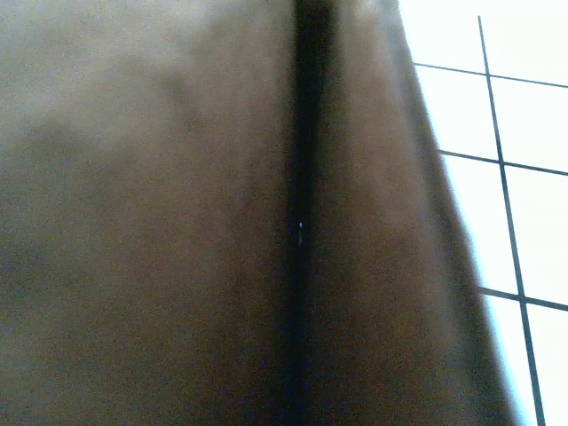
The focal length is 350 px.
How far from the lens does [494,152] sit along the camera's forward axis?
0.247 meters

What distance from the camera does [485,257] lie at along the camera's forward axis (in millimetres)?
202

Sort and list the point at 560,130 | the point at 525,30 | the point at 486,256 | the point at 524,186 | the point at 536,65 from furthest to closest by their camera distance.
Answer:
the point at 525,30, the point at 536,65, the point at 560,130, the point at 524,186, the point at 486,256

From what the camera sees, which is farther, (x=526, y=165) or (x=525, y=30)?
(x=525, y=30)

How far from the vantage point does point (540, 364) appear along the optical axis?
0.171 metres

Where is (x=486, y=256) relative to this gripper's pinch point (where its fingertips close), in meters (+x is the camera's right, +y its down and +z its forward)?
(0.116, -0.011, 0.110)

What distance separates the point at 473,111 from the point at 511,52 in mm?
98

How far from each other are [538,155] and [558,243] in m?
0.072

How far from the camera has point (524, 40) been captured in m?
0.323

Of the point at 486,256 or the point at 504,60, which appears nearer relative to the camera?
the point at 486,256

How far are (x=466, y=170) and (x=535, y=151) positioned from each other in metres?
0.059

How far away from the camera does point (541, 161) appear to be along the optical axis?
243 mm

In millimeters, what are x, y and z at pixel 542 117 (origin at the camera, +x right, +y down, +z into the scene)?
(200, -76, 267)

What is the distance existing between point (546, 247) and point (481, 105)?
12.5cm

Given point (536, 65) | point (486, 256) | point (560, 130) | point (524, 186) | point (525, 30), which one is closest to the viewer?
point (486, 256)

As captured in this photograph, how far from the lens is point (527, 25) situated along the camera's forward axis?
337 millimetres

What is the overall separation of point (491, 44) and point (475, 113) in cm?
10.2

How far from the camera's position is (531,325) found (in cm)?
18.2

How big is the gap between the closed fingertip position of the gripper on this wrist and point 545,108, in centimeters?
29.7

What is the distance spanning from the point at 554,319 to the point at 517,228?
5.6 cm

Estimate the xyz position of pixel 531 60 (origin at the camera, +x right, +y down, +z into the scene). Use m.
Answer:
(0.218, -0.138, 0.306)

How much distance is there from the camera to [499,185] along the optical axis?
23.1 cm

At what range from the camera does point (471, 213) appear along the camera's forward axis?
0.219m

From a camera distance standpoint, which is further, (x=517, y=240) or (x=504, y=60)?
(x=504, y=60)

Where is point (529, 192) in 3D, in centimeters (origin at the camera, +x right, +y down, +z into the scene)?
(16.2, -1.6, 22.9)
